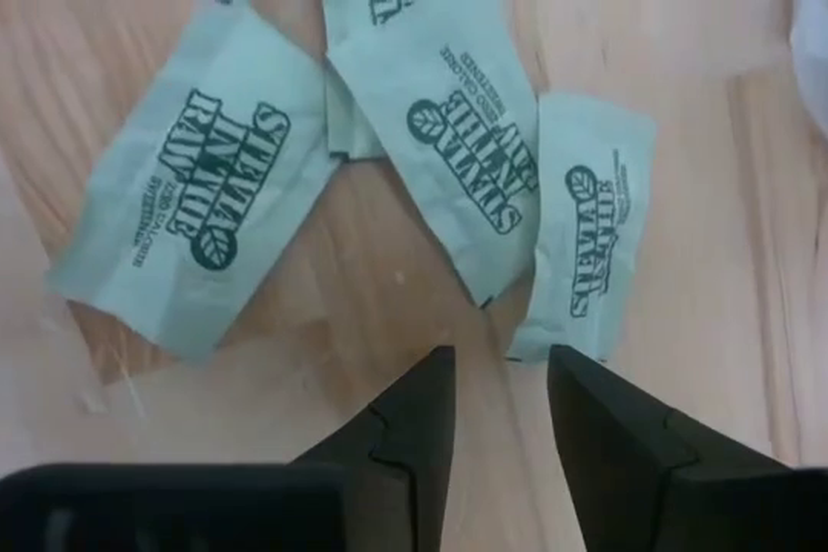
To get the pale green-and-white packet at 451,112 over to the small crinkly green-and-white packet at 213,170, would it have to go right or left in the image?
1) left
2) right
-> 1) left
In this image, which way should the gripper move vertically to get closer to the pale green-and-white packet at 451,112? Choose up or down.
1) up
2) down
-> 1) up
